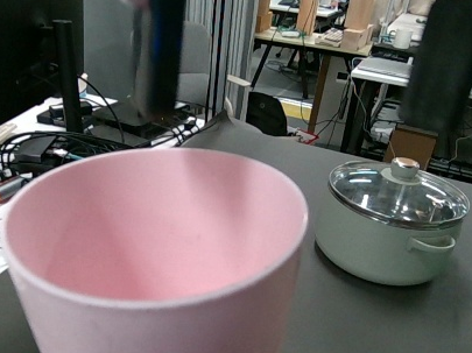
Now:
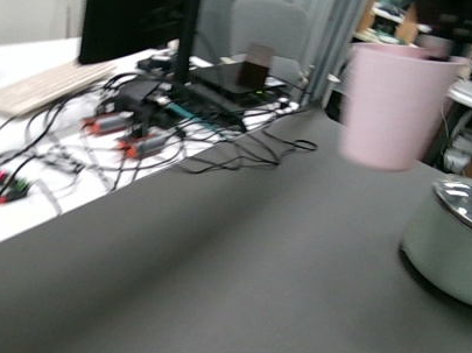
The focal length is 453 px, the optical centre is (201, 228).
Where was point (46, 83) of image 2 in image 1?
out of view
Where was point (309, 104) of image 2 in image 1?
[214, 118]
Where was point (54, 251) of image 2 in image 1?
out of view
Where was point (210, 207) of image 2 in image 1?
hidden
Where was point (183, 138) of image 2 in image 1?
hidden
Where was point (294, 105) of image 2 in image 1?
[200, 123]
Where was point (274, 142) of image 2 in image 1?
hidden
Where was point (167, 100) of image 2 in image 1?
[65, 151]
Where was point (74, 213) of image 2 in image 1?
out of view
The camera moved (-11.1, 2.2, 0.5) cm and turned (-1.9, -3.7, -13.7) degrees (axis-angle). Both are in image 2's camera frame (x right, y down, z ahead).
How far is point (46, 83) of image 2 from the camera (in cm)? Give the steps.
In image 1: out of view, so can't triangulate
Depth by eye: about 105.5 cm
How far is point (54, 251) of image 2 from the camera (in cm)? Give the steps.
In image 1: out of view, so can't triangulate
Depth by eye: about 65.1 cm
